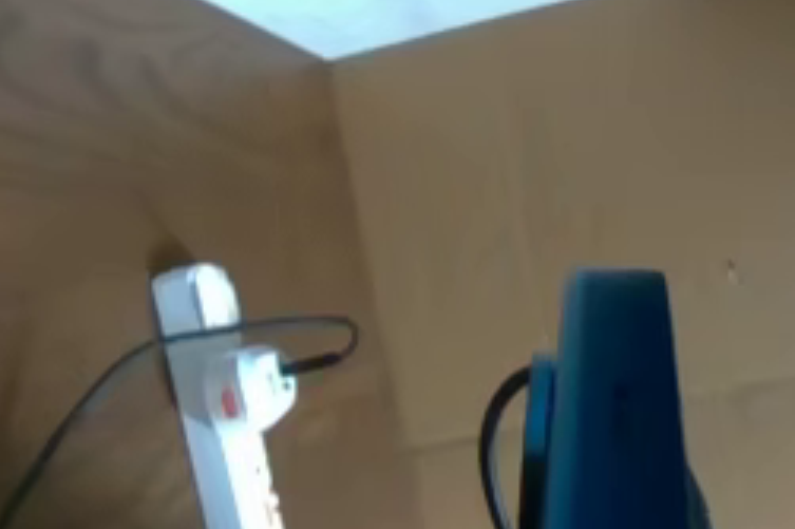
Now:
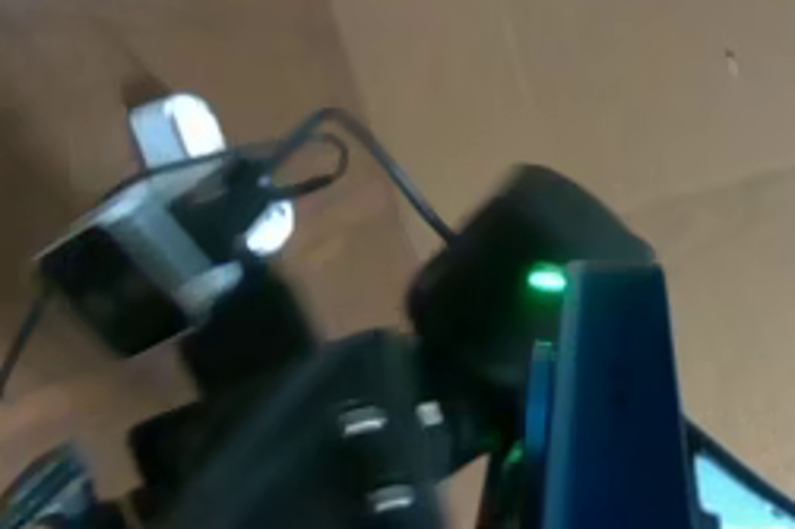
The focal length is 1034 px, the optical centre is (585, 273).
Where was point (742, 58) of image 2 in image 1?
[742, 270]
